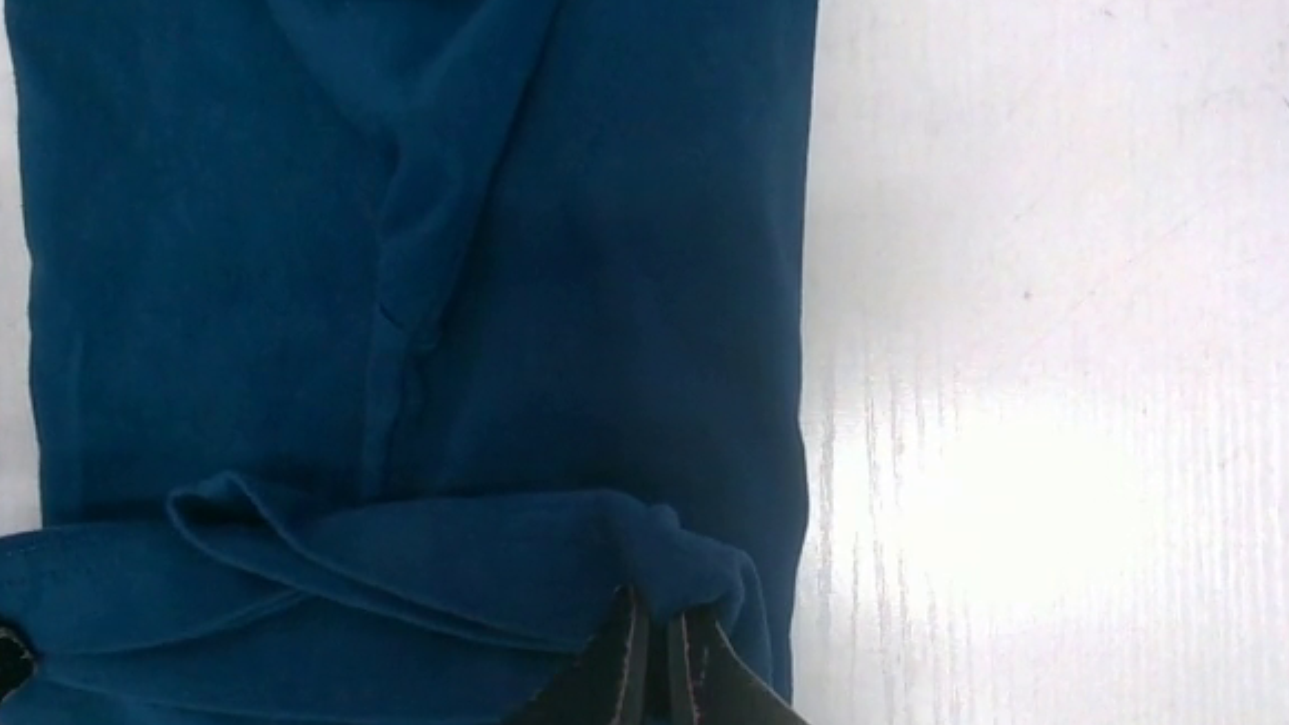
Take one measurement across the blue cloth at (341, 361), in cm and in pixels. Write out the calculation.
Physical size ≈ 19.7 cm
Endpoints: (32, 361), (798, 361)
Size in pixels = 798 - 32 = 766 px
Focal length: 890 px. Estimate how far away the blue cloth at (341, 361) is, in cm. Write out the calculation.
Distance = focal length × physical size / size in pixels = 890 × 19.7 / 766 = 22.9 cm
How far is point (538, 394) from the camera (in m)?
0.216
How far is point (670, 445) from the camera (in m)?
0.215
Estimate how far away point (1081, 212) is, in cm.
22.7
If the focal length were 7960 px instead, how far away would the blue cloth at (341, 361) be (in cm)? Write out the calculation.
Distance = focal length × physical size / size in pixels = 7960 × 19.7 / 766 = 204.7 cm
